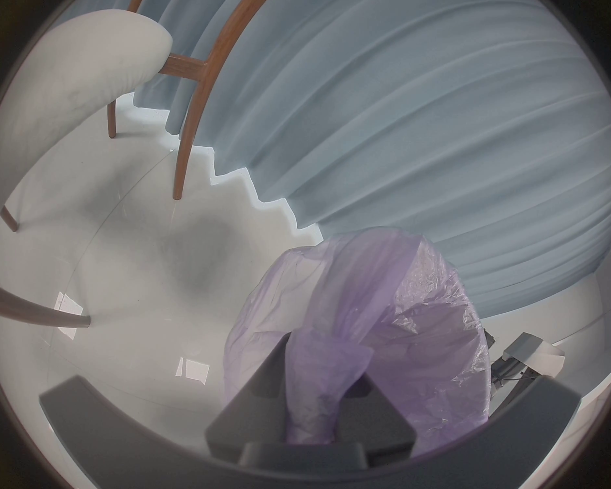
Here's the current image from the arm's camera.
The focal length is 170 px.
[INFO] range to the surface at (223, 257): 19 inches
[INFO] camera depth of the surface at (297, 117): 16 inches
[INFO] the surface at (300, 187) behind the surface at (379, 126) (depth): 10 inches
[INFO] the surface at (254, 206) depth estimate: 25 inches
